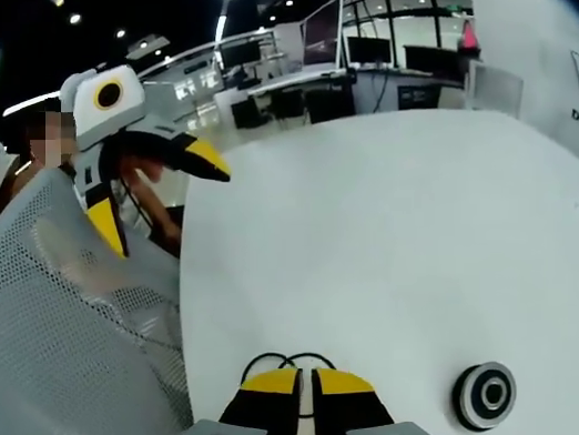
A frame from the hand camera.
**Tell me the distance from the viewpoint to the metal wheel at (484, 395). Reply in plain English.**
About 6 cm from the camera.

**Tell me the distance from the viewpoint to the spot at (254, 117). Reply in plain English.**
About 365 cm from the camera.

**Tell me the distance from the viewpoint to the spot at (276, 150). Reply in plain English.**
About 41 cm from the camera.

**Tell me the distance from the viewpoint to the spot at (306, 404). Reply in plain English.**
About 11 cm from the camera.

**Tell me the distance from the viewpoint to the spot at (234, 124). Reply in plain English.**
About 367 cm from the camera.

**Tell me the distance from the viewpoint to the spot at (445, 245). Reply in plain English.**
About 18 cm from the camera.

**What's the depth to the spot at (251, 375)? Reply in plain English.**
The depth is 13 cm.

